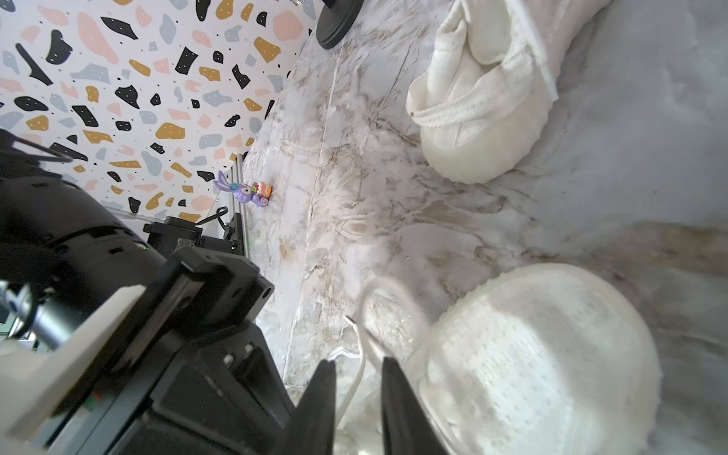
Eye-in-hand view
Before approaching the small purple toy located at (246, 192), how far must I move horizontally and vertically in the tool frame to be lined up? 198 millimeters to the left; 62 millimeters down
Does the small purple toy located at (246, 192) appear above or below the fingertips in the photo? above
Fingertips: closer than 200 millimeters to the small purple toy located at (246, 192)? no
